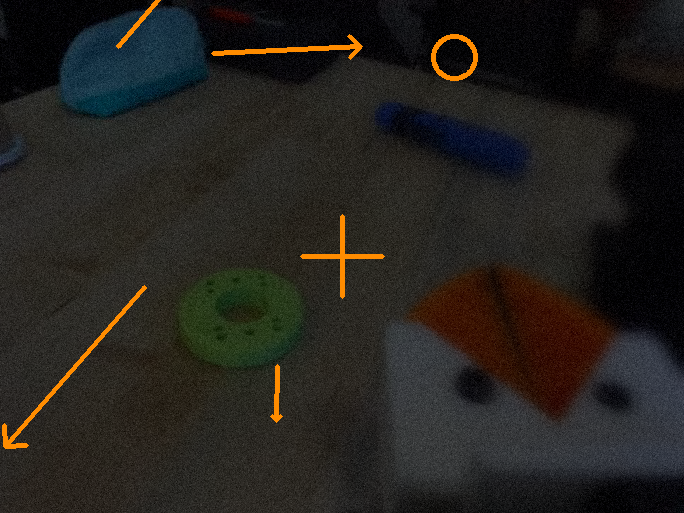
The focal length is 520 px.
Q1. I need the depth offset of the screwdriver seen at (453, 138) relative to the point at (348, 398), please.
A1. 287 millimetres.

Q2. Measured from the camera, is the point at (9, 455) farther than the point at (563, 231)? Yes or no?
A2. No.

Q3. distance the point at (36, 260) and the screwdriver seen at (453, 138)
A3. 458 millimetres.

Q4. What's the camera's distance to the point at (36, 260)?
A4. 425 millimetres.

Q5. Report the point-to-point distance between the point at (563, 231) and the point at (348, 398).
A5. 327 millimetres.

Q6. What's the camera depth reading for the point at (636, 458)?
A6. 79 millimetres.

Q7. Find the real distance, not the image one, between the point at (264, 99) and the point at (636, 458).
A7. 732 millimetres.

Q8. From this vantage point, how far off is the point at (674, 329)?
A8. 414 millimetres.

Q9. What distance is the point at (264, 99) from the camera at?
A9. 747 millimetres.

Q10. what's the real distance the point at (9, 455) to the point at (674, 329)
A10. 475 millimetres.

